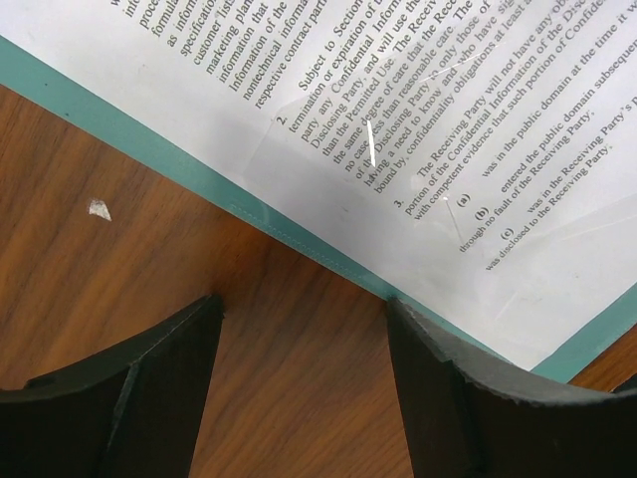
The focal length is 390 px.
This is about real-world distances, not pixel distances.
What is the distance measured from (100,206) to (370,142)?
0.314 feet

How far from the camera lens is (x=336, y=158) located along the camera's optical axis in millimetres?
127

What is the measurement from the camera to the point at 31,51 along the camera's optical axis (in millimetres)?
114

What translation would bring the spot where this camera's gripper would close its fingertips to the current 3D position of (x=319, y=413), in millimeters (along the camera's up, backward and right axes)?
(-52, -25, 6)

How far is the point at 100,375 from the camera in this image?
0.244 feet

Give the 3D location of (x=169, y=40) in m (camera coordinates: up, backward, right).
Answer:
(0.059, -0.113, -0.046)

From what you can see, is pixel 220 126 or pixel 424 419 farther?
pixel 220 126

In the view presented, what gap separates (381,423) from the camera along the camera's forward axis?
176 mm

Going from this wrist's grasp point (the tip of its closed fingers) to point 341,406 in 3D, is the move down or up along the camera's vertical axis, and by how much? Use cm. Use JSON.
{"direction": "down", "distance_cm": 4.9}

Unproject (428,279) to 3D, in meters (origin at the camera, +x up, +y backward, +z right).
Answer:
(-0.014, -0.145, 0.039)

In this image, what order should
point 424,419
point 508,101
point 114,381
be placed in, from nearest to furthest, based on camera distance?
point 114,381 → point 424,419 → point 508,101

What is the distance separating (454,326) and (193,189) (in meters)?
0.111

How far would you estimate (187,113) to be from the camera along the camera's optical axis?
12.1cm

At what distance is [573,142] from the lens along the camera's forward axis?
12.5 centimetres

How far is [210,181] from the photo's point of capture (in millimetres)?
130

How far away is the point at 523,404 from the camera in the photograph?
0.052 m

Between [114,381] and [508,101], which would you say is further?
[508,101]

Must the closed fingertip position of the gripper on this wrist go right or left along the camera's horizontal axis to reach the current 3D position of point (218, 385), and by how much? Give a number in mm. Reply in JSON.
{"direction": "left", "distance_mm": 38}

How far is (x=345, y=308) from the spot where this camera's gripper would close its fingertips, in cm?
1.7

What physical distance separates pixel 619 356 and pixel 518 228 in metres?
0.079

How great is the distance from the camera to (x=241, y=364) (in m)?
0.162

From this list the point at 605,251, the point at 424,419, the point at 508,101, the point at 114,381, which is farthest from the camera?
the point at 605,251

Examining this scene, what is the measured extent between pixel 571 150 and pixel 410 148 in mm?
53

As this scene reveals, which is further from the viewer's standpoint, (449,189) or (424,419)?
(449,189)

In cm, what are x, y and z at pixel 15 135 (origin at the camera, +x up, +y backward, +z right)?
(3.4, -12.4, -10.0)

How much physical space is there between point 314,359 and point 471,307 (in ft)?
0.219
